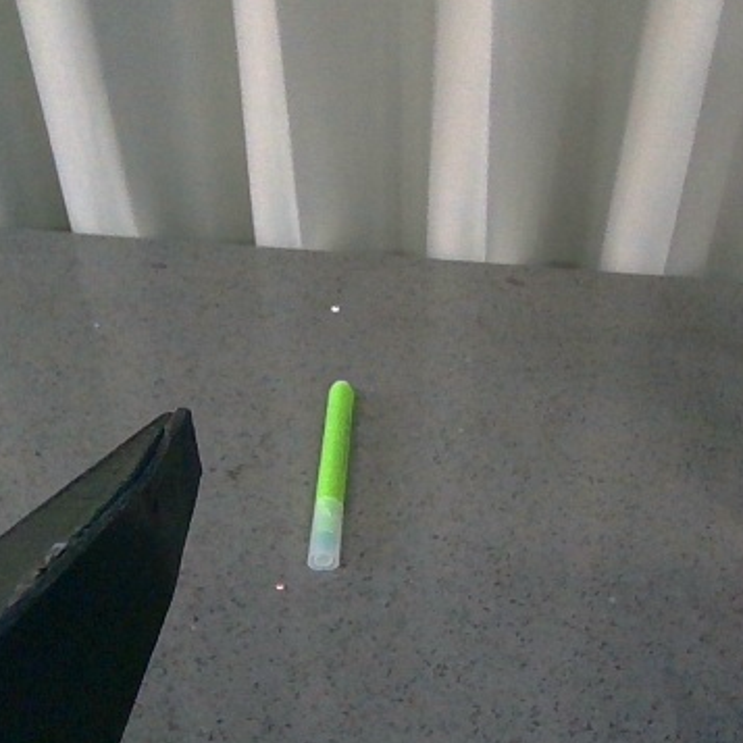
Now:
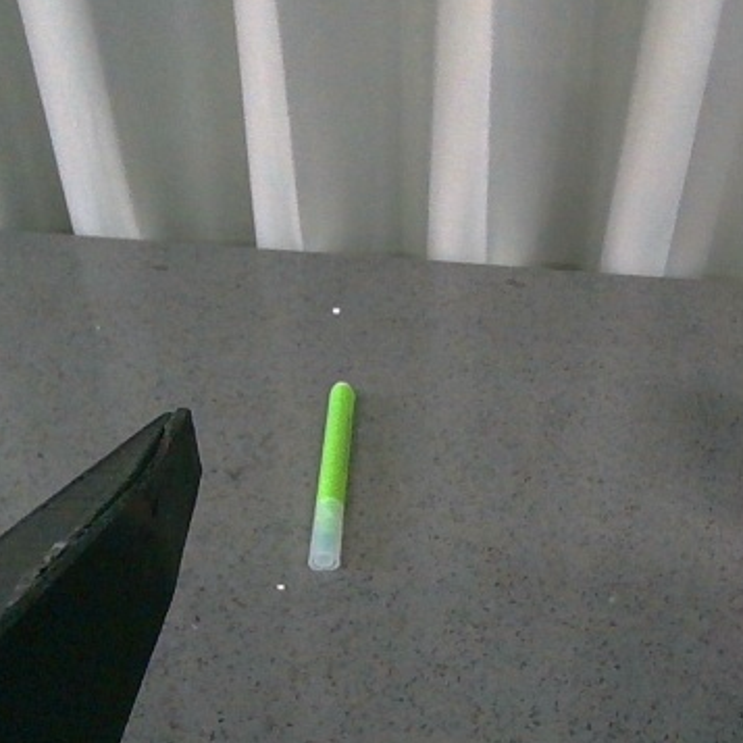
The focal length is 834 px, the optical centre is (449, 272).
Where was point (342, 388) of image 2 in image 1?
[341, 386]
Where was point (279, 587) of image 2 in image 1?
[278, 587]
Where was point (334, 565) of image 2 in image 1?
[333, 564]
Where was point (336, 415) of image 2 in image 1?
[335, 413]
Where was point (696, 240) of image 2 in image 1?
[696, 238]
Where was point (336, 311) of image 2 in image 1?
[335, 309]
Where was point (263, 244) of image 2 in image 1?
[262, 242]
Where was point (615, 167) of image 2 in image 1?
[615, 165]
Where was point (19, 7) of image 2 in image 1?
[17, 3]
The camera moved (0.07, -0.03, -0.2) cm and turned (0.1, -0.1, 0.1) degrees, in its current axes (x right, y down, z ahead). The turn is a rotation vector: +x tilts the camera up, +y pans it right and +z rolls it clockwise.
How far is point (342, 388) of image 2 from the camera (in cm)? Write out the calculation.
In image 1: (341, 386)
Lens distortion: small
Without the rotation = (341, 386) rotated by (-0.1, 0.1, -0.1) degrees = (343, 388)
Parallax in x = 343 - 342 = 1 px, too small to triangulate
Depth ≈ 52.0 cm
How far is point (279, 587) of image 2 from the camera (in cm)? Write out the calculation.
In image 1: (278, 587)
Lens distortion: small
Without the rotation = (278, 587) rotated by (-0.1, 0.1, -0.1) degrees = (280, 589)
Parallax in y = 589 - 587 = 2 px, too small to triangulate
Depth ≈ 40.6 cm
